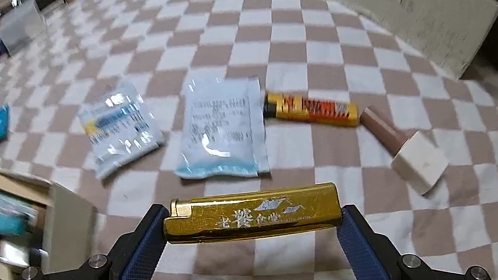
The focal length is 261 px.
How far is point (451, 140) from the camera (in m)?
0.194
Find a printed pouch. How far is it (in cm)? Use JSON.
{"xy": [224, 127], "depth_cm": 20.5}
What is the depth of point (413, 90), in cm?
22.9
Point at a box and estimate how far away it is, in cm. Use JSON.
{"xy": [72, 219], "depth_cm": 14.1}
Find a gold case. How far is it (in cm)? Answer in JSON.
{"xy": [254, 212], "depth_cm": 10.6}
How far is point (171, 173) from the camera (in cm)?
19.2
